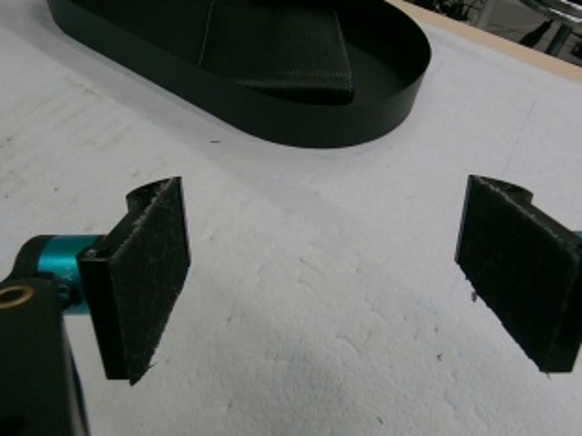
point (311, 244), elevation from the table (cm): 0
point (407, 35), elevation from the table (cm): 2
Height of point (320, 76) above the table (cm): 2
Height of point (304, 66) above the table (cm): 2
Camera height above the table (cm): 16
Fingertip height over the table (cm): 6
